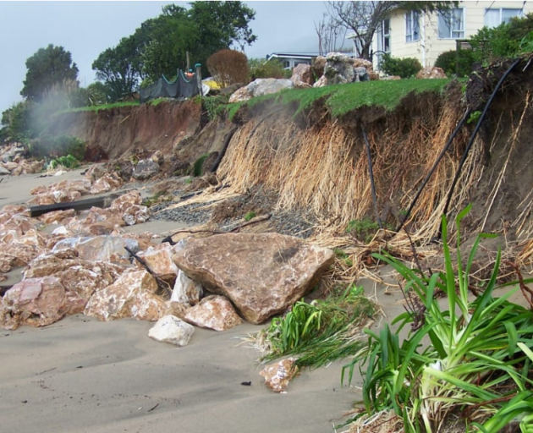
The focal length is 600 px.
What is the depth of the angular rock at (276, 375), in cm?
390.4
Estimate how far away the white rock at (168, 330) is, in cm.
487.9
